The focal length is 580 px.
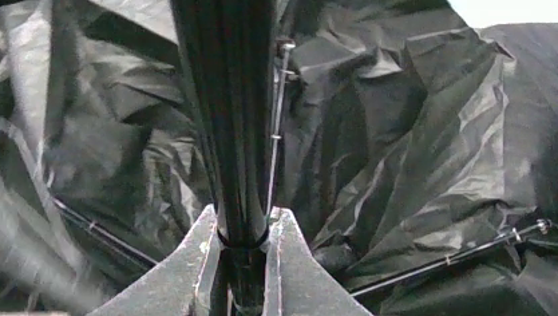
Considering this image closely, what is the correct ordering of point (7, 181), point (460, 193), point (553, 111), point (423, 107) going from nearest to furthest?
1. point (7, 181)
2. point (460, 193)
3. point (553, 111)
4. point (423, 107)

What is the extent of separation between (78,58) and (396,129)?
0.204 m

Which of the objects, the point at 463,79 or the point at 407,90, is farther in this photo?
the point at 407,90

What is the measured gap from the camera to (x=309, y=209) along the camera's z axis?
0.352m

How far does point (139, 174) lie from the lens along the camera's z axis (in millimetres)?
340

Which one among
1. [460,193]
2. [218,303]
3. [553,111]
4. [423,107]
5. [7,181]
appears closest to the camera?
[218,303]

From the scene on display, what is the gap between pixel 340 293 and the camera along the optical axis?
90 mm

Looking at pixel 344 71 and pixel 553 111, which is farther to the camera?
pixel 344 71

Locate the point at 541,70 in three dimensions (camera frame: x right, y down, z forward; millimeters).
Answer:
(156, -52, 344)

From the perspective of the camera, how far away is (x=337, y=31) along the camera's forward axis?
0.397m

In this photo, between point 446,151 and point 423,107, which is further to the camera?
point 423,107

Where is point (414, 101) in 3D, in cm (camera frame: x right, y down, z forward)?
(8.5, -3.6, 36.8)

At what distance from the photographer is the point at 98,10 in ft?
1.204

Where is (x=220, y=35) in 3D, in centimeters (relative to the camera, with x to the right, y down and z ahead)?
(-0.6, -1.3, 6.1)

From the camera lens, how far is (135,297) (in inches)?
3.42

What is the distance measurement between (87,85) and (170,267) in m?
0.279

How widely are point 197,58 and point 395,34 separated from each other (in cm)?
34.7

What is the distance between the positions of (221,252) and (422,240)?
0.212 m

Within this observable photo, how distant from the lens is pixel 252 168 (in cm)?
8.6

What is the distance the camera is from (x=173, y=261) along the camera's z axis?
0.343ft

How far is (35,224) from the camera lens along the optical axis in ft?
0.581

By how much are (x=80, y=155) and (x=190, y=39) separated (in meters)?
0.287
